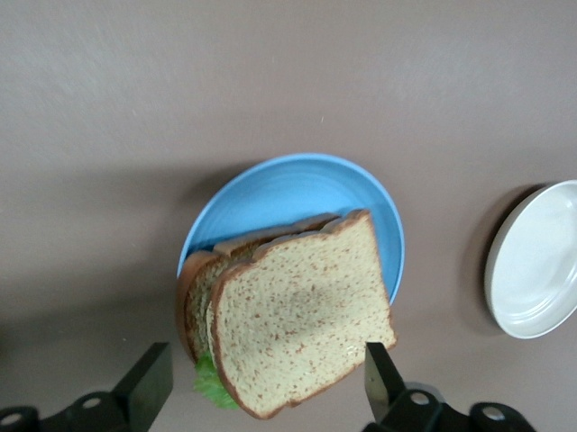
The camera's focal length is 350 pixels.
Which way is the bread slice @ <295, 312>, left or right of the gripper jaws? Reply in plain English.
Right, as far as I can tell.
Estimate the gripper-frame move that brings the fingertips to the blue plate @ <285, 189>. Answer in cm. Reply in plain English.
Move the gripper 0.5cm to the right, 7.6cm up and 12.5cm forward.
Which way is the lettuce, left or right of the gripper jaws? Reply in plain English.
Left, as far as I can tell.
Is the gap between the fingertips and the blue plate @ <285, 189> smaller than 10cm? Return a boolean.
False
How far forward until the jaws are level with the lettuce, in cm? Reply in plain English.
7.8cm more.
